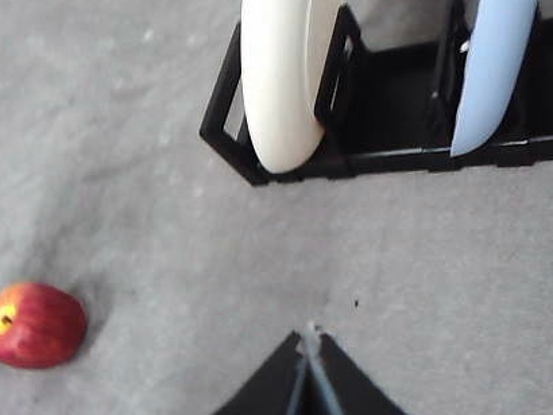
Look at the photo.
Input: side-to-side offset of the apple from fingertips
Use cm.
Output: left by 22.2 centimeters
Input: The white plate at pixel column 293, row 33: nearer than 60 centimeters to the end effector's fingertips?
Output: yes
Input: Along the gripper's pointing direction, would the apple lie beyond a 13 centimeters advance?
Output: yes
